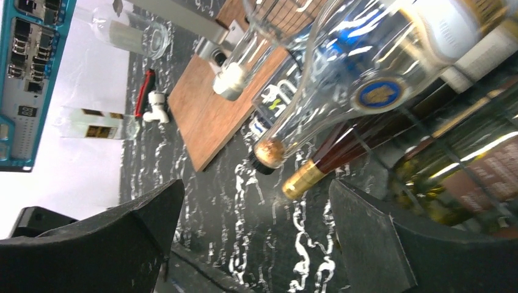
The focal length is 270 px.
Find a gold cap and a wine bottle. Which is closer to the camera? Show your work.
Gold cap: at (308, 175), depth ≈ 33.5 cm
Wine bottle: at (479, 132), depth ≈ 20.1 cm
Depths: 20.1 < 33.5
Closer to the camera: wine bottle
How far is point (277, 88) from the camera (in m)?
0.34
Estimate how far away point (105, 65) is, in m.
0.87
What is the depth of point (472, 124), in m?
0.21
